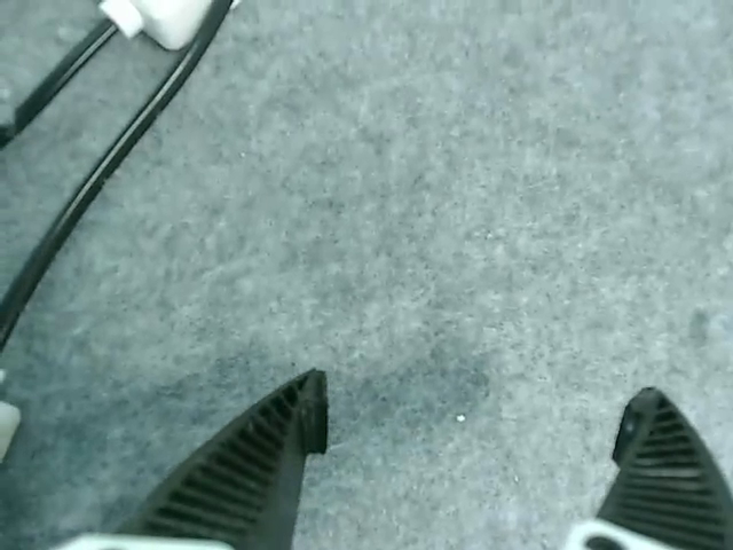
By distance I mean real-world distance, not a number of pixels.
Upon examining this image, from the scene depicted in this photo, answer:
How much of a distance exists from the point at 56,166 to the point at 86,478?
0.089 meters

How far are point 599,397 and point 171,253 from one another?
0.435 feet

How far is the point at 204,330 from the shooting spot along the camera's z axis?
14.7 centimetres

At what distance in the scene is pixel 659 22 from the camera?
186 millimetres

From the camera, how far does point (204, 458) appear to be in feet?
0.293

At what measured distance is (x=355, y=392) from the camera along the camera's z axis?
14.7 cm

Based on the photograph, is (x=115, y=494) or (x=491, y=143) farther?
(x=491, y=143)

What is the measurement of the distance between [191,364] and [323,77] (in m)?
0.098

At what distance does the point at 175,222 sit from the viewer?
0.498 feet

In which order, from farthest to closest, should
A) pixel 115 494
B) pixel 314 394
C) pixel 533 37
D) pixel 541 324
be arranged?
pixel 533 37
pixel 541 324
pixel 115 494
pixel 314 394

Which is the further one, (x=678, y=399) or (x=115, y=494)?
(x=678, y=399)

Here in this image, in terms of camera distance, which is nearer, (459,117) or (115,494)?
(115,494)

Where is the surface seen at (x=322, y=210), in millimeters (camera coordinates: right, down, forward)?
(-17, -20, 156)

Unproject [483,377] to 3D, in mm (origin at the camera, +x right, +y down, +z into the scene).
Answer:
(31, 30, 151)

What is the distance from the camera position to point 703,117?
0.178 m

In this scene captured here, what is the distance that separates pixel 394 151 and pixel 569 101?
0.063 m

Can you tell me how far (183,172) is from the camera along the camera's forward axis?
0.155m

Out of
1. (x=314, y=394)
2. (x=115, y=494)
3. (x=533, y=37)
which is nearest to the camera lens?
(x=314, y=394)

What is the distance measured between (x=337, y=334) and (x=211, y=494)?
0.231ft

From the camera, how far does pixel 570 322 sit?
6.18 inches

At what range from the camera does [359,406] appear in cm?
14.7

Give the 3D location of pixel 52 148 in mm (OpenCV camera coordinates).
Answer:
(-97, -38, 154)

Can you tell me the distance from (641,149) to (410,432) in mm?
119
